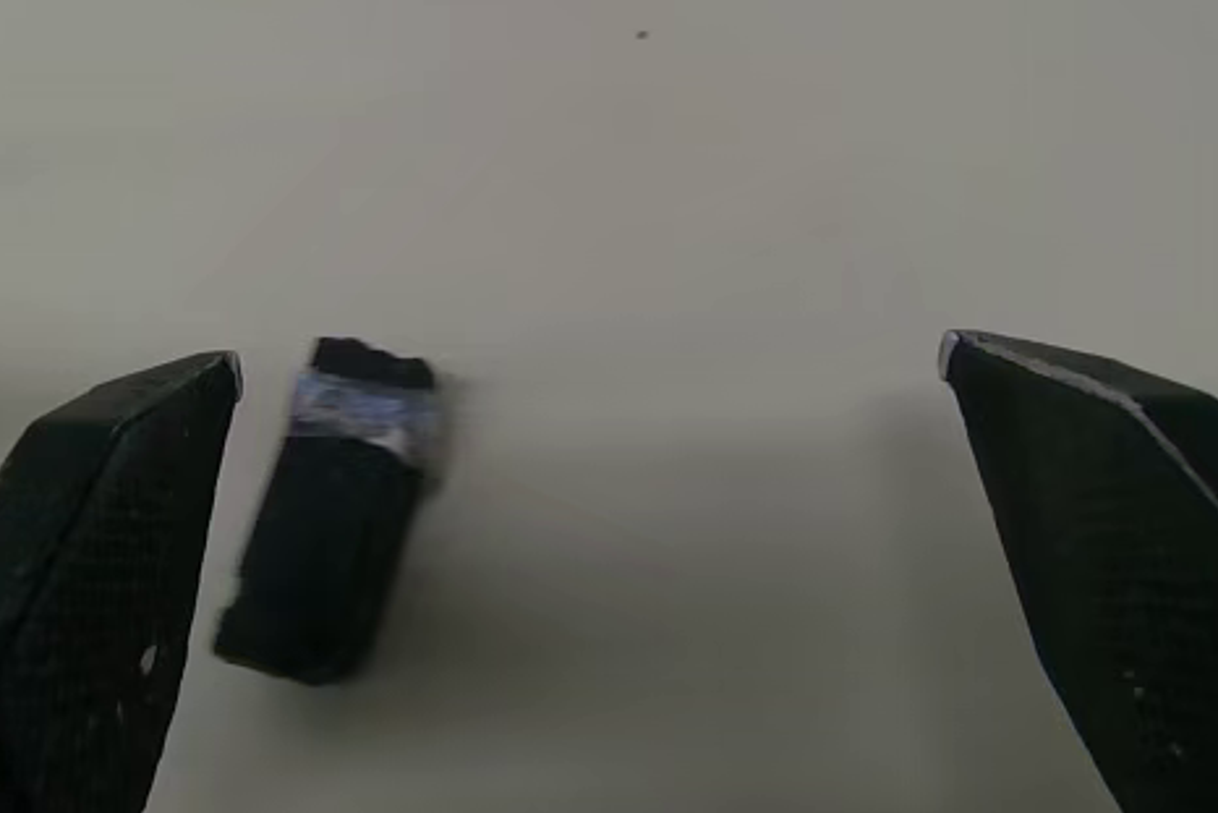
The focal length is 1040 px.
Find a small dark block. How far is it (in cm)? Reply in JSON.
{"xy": [330, 505], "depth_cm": 10.8}
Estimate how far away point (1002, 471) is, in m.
0.09
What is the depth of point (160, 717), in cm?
7.9
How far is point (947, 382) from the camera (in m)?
0.10
